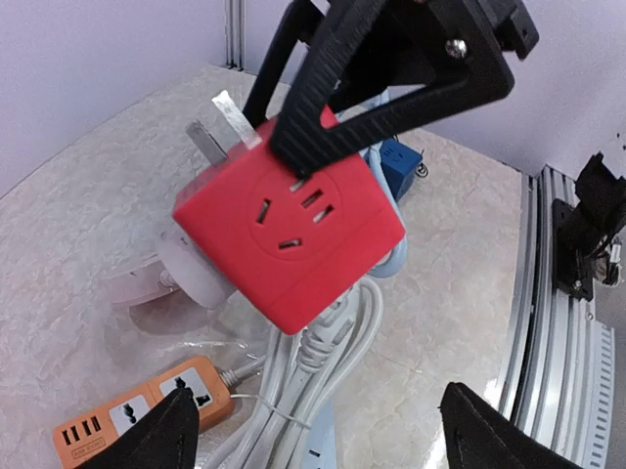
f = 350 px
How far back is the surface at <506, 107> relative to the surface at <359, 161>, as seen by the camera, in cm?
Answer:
approximately 43.2 cm
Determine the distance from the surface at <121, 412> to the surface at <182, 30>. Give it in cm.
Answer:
approximately 68.2 cm
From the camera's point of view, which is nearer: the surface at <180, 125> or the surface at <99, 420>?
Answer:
the surface at <99, 420>
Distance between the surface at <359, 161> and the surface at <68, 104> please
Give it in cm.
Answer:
approximately 57.1 cm
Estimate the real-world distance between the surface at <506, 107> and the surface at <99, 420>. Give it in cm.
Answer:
approximately 72.7 cm
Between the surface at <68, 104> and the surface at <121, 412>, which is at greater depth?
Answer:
the surface at <68, 104>
